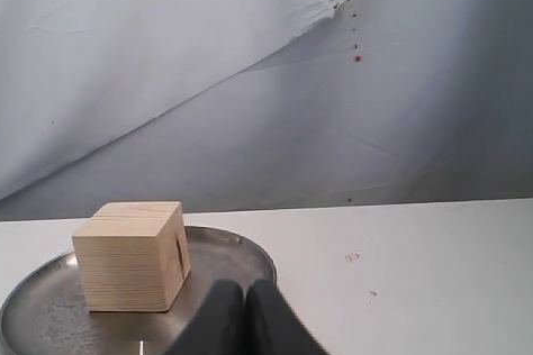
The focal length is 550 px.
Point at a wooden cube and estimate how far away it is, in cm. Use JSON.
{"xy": [131, 249], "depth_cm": 48.8}
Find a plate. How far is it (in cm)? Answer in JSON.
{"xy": [48, 331], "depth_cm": 49.8}
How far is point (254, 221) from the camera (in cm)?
68.0
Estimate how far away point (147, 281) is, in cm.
50.0
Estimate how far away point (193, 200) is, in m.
1.001
